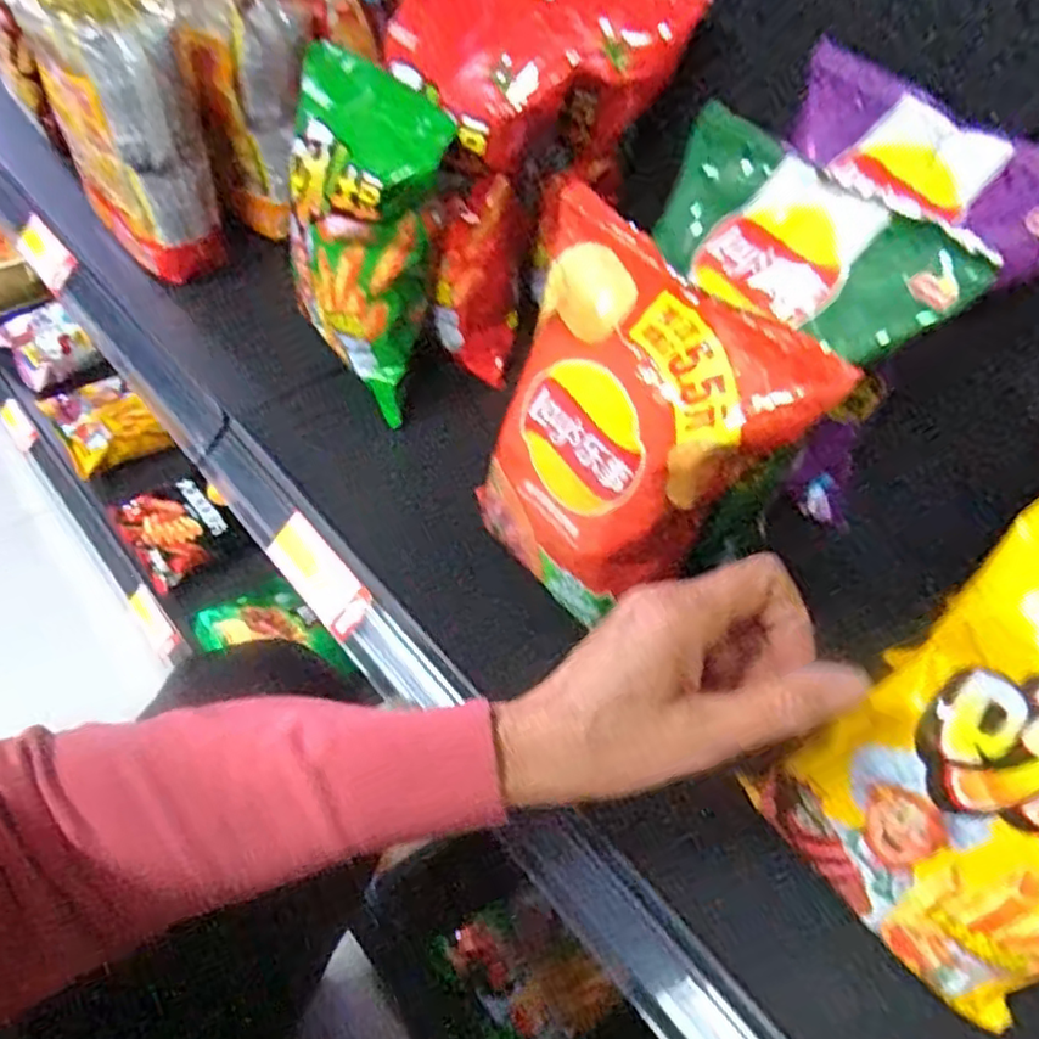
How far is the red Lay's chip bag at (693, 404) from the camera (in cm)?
42.4
